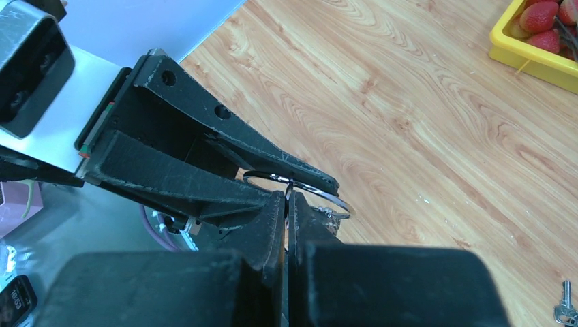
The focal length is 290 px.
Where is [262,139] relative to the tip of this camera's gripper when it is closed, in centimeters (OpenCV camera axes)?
(-0.8, -3.1, 1.5)

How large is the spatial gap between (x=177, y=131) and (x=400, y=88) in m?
0.420

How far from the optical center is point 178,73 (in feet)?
0.484

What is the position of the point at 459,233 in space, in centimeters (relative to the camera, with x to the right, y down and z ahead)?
(24.8, 10.2, 41.5)

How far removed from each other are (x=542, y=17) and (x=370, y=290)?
0.534 m

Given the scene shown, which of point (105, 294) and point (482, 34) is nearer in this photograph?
point (105, 294)

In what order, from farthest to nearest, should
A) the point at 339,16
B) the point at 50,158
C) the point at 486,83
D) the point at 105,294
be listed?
the point at 339,16 > the point at 486,83 > the point at 50,158 > the point at 105,294

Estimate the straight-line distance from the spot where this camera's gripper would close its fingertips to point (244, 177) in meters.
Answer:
0.043

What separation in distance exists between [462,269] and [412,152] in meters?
0.460

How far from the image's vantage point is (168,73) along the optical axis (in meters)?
0.146

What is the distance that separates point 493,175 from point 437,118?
0.378 ft

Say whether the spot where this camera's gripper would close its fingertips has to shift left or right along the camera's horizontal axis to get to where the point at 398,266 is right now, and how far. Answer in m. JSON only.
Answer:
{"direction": "right", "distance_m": 0.018}

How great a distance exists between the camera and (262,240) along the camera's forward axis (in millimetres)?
83

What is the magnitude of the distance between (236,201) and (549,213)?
454 mm

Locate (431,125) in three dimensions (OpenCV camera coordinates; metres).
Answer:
(0.229, -0.058, 0.458)

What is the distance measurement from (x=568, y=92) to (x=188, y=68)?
64.5cm

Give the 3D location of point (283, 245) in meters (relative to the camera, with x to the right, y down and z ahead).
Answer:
(-0.001, 0.025, 0.089)

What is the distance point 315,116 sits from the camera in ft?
1.671

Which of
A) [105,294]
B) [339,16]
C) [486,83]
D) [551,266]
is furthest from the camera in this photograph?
[339,16]

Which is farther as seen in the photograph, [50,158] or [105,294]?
[50,158]

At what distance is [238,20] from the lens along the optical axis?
600 millimetres

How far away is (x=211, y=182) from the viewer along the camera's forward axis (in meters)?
0.152

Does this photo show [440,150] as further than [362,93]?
No

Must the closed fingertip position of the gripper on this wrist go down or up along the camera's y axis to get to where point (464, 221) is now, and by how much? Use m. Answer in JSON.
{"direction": "down", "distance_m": 0.068}

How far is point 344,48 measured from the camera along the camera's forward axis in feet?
1.726

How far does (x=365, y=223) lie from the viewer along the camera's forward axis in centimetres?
45.0

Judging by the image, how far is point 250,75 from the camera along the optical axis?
1.843 ft
